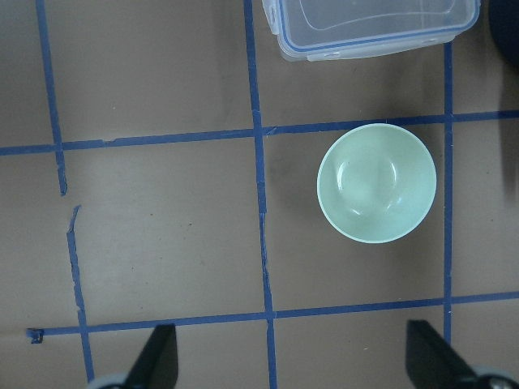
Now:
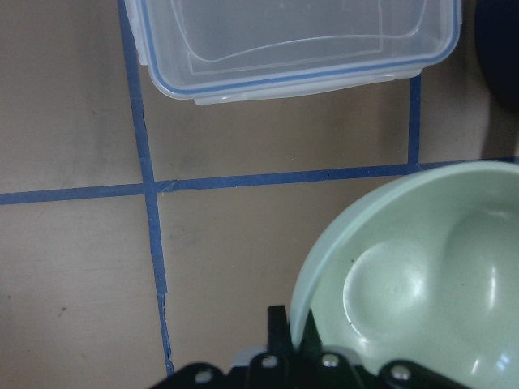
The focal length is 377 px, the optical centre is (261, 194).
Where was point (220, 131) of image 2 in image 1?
[310, 91]
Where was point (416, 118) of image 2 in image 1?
[449, 81]
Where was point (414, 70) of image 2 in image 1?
[450, 35]
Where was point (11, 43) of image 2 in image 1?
[172, 31]
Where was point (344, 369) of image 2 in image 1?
on the gripper
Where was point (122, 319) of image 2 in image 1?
[232, 233]
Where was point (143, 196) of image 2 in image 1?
[253, 138]
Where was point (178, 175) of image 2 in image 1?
[279, 122]
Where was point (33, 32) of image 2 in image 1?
[187, 23]
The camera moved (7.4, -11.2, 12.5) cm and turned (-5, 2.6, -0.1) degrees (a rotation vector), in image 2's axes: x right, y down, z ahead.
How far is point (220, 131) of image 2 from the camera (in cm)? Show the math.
Match in image 1: (310, 91)
Lens distortion: small
Corrected for the turn = (310, 91) rotated by (5, -2.6, 0.1) degrees = (294, 55)
Shift in y = 55 - 131 = -76 px
Pixels from centre = 55 - 194 = -139 px
Depth = (focal length * move down - pixels from centre * move ahead) / shift = (377 * (-11.2) - (-139) * 12.5) / (-76) = (-4222.4 - (-1737.5)) / (-76) = -2484.9 / (-76) = 32.7 cm
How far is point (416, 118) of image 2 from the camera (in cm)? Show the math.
Match in image 1: (449, 81)
Lens distortion: small
Corrected for the turn = (449, 81) rotated by (5, -2.6, 0.1) degrees = (434, 47)
Shift in y = 47 - 118 = -71 px
Pixels from centre = 47 - 194 = -147 px
Depth = (focal length * move down - pixels from centre * move ahead) / shift = (377 * (-11.2) - (-147) * 12.5) / (-71) = (-4222.4 - (-1837.5)) / (-71) = -2384.9 / (-71) = 33.6 cm
